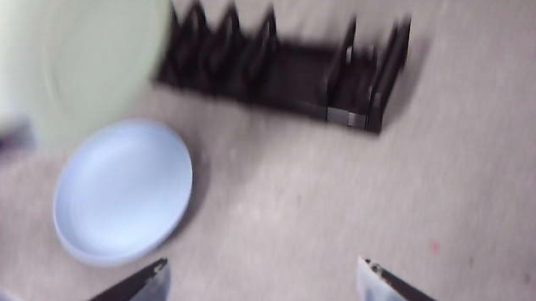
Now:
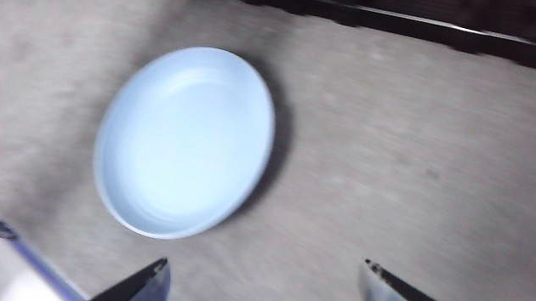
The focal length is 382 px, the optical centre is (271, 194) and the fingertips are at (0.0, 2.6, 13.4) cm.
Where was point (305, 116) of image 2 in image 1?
[216, 166]
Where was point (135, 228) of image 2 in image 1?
[88, 257]
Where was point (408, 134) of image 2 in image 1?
[284, 174]
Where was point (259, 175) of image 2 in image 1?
[185, 208]
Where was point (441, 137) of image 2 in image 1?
[304, 175]
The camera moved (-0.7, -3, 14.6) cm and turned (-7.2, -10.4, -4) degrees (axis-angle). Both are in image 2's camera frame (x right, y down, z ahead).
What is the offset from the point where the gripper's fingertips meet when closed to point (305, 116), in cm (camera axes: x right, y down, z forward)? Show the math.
Same point in image 1: (216, 166)
Lens distortion: small, but there's too little parallax to triangulate reliably
Depth by eye ~ 36.2 cm
Right of the camera = (x - centre x) * depth / focal length = (305 - 271) * 36.2 / 382 = 3.2 cm
Down from the camera = (y - centre y) * depth / focal length = (116 - 194) * 36.2 / 382 = -7.4 cm
Offset = (right, down, depth) - fingertips = (3.2, -7.4, 36.2) - (0.0, 2.6, 13.4) = (3.2, -10.0, 22.8) cm
Is that point where the fingertips would close? no
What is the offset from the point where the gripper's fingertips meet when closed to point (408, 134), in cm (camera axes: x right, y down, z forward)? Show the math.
Same point in image 1: (284, 174)
Lens distortion: small
Corrected for the turn = (284, 174) rotated by (7.2, 10.4, 4) degrees = (359, 128)
Disparity in x = 359 - 408 = -49 px
Pixels from centre = 359 - 271 = 88 px
Depth = (focal length * move right - pixels from centre * move ahead) / disparity = (382 * (-0.7) - 88 * 14.6) / (-49) = (-267.4 - 1284.8) / (-49) = -1552.2 / (-49) = 31.7 cm
Right of the camera = (x - centre x) * depth / focal length = (408 - 271) * 31.7 / 382 = 11.4 cm
Down from the camera = (y - centre y) * depth / focal length = (134 - 194) * 31.7 / 382 = -5.0 cm
Offset = (right, down, depth) - fingertips = (11.4, -5.0, 31.7) - (0.0, 2.6, 13.4) = (11.4, -7.6, 18.3) cm
Is that point where the fingertips would close? no
